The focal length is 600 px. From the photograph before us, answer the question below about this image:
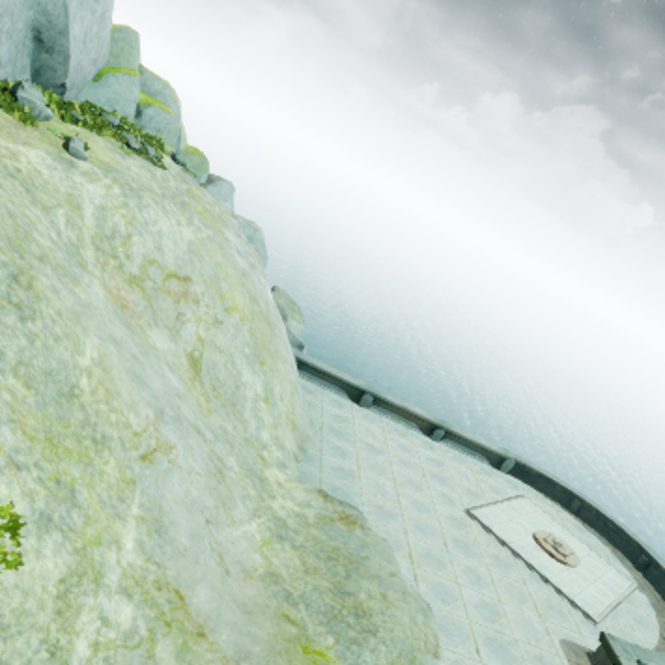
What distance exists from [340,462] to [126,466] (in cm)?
1039

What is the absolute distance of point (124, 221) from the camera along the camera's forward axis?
16.0 m

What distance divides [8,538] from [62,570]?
0.95m

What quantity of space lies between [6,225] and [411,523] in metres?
13.6

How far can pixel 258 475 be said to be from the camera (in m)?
15.5

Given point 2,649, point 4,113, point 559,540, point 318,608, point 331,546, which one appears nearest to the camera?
point 2,649

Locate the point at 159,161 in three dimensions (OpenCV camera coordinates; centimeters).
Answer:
(-582, -555, 2154)

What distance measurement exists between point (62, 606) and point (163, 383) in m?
5.97

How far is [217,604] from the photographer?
33.8ft

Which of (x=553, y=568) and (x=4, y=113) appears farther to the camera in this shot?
(x=553, y=568)

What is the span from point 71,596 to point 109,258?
8.85 metres

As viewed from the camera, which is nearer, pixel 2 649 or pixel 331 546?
pixel 2 649

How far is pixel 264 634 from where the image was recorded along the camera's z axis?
34.0 ft

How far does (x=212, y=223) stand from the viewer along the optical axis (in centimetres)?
2149

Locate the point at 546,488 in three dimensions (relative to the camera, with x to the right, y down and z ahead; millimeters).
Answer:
(10101, 7422, 27256)

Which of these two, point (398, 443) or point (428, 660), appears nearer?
point (428, 660)

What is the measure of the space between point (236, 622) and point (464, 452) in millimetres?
18523

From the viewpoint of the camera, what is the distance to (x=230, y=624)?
33.1 ft

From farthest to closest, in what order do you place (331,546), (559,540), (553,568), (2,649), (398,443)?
(398,443), (559,540), (553,568), (331,546), (2,649)

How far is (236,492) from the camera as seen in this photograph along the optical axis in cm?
1343

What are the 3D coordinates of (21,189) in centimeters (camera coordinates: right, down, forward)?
(-652, -287, 1330)

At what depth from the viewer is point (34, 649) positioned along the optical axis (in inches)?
297

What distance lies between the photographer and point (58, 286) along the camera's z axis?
448 inches
